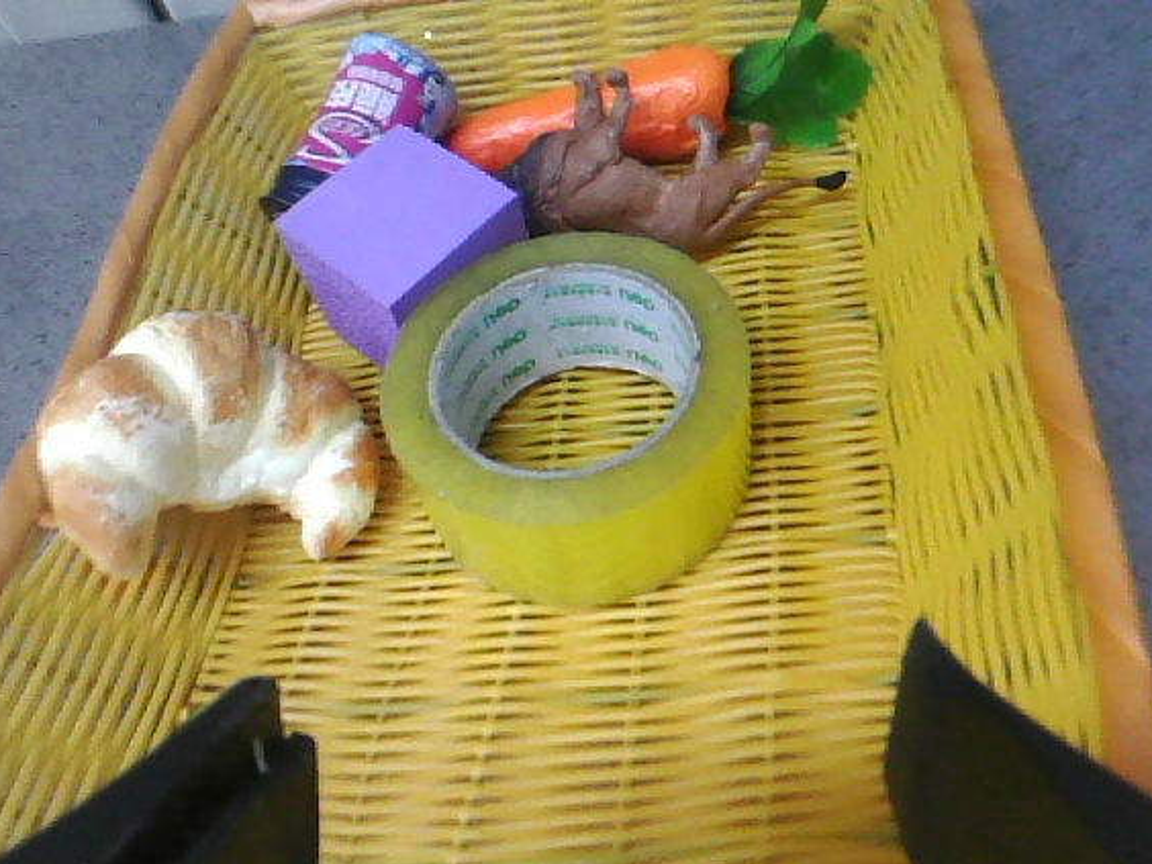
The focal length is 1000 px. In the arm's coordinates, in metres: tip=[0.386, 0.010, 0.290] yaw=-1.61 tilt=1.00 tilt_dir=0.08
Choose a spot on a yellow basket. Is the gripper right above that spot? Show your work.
Yellow basket: pixel (989, 513)
Spot straight below the gripper: below the image
Offset right in the image ≈ 0.079 m
Offset up in the image ≈ 0.097 m
Image right, in the arm's axes = (cos(yaw), sin(yaw)) = (cos(-1.61), sin(-1.61)) = (-0.039, -0.999)
Image up, in the arm's axes = (-sin(yaw), cos(yaw)) = (0.999, -0.039)
Move = offset right × image right + offset up × image up = 0.079 × (-0.039, -0.999) + 0.097 × (0.999, -0.039) = (0.094, -0.083) m
Goal = tip + move = (0.386, 0.010) + (0.094, -0.083) = (0.480, -0.073) m
Length of the move = √(0.094² + (-0.083)²) = 0.125 m
Lined up (within 0.02 m)? 0.125 ≥ 0.02, so no
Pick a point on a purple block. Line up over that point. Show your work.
Purple block: pixel (399, 229)
Spot straight below the gripper: below the image
Offset right in the image ≈ -0.078 m
Offset up in the image ≈ 0.211 m
Image right, in the arm's axes = (cos(yaw), sin(yaw)) = (cos(-1.61), sin(-1.61)) = (-0.039, -0.999)
Image up, in the arm's axes = (-sin(yaw), cos(yaw)) = (0.999, -0.039)
Move = offset right × image right + offset up × image up = -0.078 × (-0.039, -0.999) + 0.211 × (0.999, -0.039) = (0.214, 0.070) m
Goal = tip + move = (0.386, 0.010) + (0.214, 0.070) = (0.600, 0.080) m
Length of the move = √(0.214² + 0.070²) = 0.225 m
Lined up already (within 0.02 m)? 0.225 ≥ 0.02, so no
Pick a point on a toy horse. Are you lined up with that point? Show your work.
Toy horse: pixel (632, 182)
Spot straight below the gripper: below the image
Offset right in the image ≈ -0.005 m
Offset up in the image ≈ 0.250 m
Image right, in the arm's axes = (cos(yaw), sin(yaw)) = (cos(-1.61), sin(-1.61)) = (-0.039, -0.999)
Image up, in the arm's axes = (-sin(yaw), cos(yaw)) = (0.999, -0.039)
Move = offset right × image right + offset up × image up = -0.005 × (-0.039, -0.999) + 0.250 × (0.999, -0.039) = (0.250, -0.005) m
Goal = tip + move = (0.386, 0.010) + (0.250, -0.005) = (0.636, 0.005) m
Length of the move = √(0.250² + (-0.005)²) = 0.250 m
Lined up (within 0.02 m)? 0.250 ≥ 0.02, so no
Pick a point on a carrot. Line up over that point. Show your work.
Carrot: pixel (642, 92)
Spot straight below the gripper: below the image
Offset right in the image ≈ 0.002 m
Offset up in the image ≈ 0.291 m
Image right, in the arm's axes = (cos(yaw), sin(yaw)) = (cos(-1.61), sin(-1.61)) = (-0.039, -0.999)
Image up, in the arm's axes = (-sin(yaw), cos(yaw)) = (0.999, -0.039)
Move = offset right × image right + offset up × image up = 0.002 × (-0.039, -0.999) + 0.291 × (0.999, -0.039) = (0.291, -0.013) m
Goal = tip + move = (0.386, 0.010) + (0.291, -0.013) = (0.677, -0.003) m
Length of the move = √(0.291² + (-0.013)²) = 0.291 m
Lined up already (within 0.02 m)? 0.291 ≥ 0.02, so no
